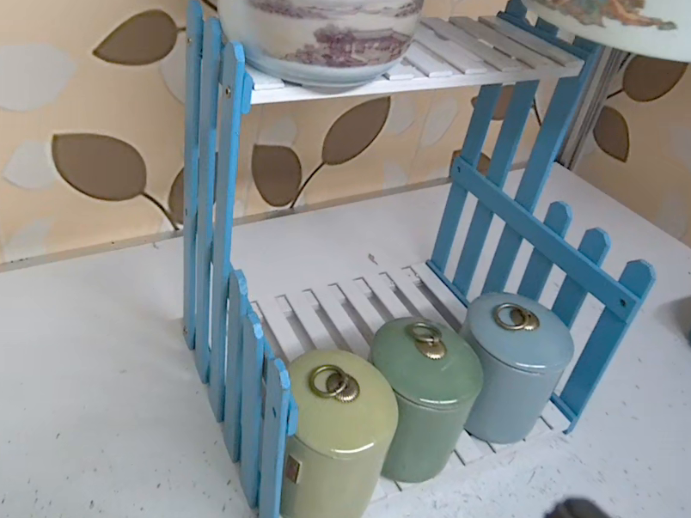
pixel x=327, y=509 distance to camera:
38.8 centimeters.
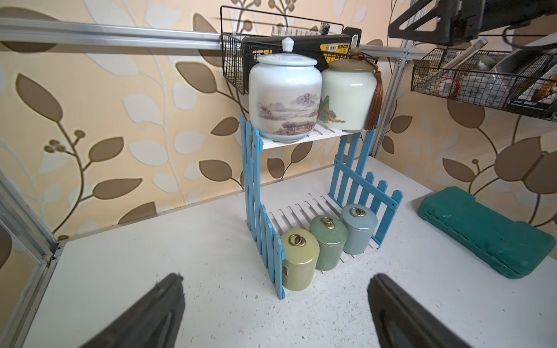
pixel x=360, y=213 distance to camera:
43.6 centimeters.
